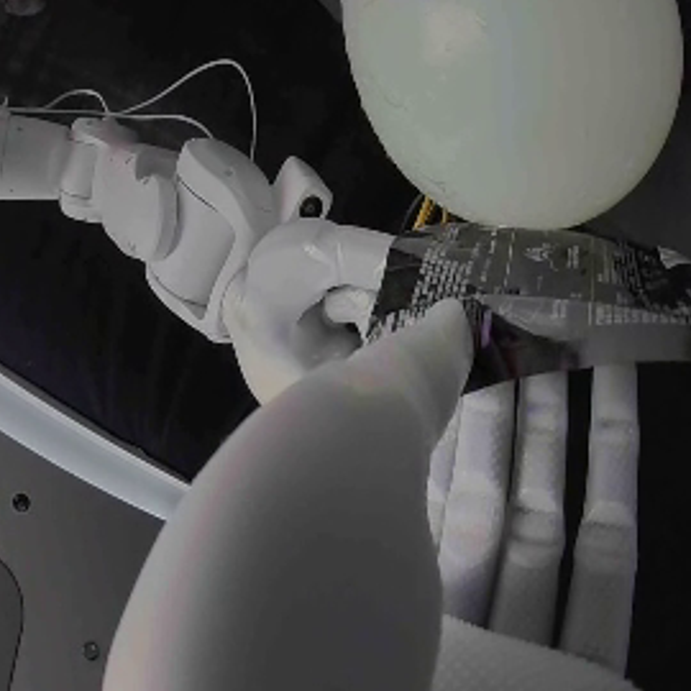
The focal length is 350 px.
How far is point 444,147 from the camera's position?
0.128 meters

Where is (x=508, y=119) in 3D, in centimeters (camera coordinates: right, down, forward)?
(5.6, -6.7, 10.9)

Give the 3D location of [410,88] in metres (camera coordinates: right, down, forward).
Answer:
(0.023, -0.079, 0.121)

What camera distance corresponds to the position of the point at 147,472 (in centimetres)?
146.7

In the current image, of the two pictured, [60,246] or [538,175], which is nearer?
[538,175]

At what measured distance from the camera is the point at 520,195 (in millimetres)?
128

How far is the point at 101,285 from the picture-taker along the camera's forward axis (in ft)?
3.737

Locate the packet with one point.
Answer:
(587,293)

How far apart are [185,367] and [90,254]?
52.2 cm

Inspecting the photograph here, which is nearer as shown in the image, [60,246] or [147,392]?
[60,246]

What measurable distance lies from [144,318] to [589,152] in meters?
1.424

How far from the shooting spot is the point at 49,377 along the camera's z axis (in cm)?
124.2

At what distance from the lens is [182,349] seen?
132.7 cm

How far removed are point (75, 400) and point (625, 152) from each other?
183.5 centimetres

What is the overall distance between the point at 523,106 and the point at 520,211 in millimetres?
39

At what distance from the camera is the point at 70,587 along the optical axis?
944 millimetres

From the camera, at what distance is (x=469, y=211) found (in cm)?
14.8

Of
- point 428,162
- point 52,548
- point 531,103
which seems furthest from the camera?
point 52,548
